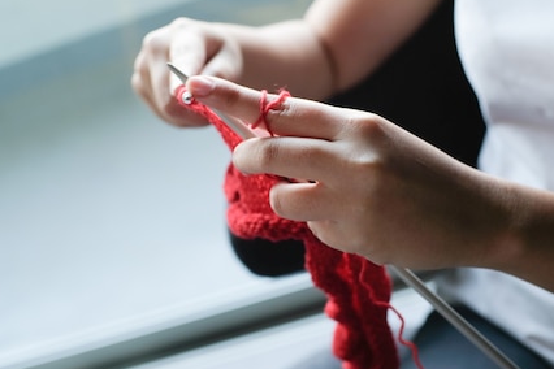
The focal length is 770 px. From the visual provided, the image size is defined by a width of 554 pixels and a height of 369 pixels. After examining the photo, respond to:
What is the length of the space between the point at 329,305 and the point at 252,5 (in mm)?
869

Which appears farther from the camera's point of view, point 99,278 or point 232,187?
point 99,278

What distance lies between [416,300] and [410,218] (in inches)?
34.5

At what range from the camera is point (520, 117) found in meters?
0.70

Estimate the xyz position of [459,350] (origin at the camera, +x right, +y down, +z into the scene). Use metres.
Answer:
(0.18, 0.16, 0.75)

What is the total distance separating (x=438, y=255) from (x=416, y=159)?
0.07m

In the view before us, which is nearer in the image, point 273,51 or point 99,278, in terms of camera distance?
point 273,51

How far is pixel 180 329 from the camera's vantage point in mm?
1396

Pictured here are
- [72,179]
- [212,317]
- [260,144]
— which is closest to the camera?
[260,144]

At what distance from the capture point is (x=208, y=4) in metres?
1.42

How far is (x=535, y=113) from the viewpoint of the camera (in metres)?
0.68

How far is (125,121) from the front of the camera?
172cm

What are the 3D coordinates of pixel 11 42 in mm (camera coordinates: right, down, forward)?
(-473, -253, 1369)

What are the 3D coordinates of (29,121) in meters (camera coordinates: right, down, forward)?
(-0.56, -0.14, 1.73)

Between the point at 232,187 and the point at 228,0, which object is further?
the point at 228,0

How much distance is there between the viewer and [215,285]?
150 cm

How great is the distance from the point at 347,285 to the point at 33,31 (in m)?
0.91

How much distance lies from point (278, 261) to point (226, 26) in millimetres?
260

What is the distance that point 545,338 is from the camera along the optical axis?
692 mm

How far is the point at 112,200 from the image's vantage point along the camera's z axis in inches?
64.1

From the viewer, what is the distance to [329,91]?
2.75ft

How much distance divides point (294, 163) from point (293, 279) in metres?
0.93

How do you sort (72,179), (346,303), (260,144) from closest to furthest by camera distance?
(260,144), (346,303), (72,179)
